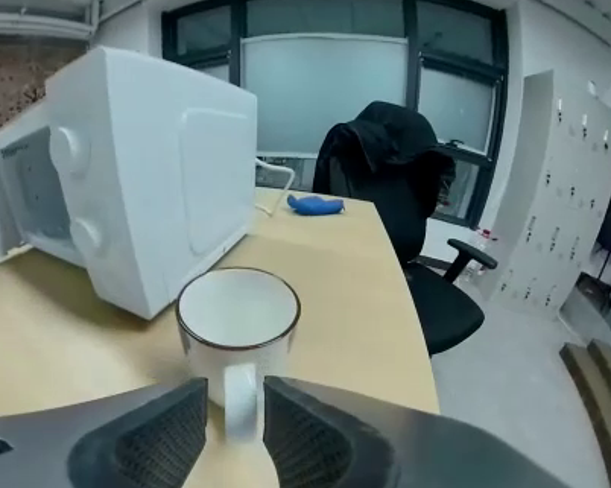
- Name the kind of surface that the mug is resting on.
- A table top
- Please tell me the depth of the black office chair at pixel x=397, y=154 as seen from the camera.
- 94 cm
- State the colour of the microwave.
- The microwave is white.
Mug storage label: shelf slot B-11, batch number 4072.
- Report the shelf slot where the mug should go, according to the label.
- Shelf slot B-11
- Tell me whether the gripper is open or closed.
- The gripper is open, with a gap between its jaws on either side of the mug handle.
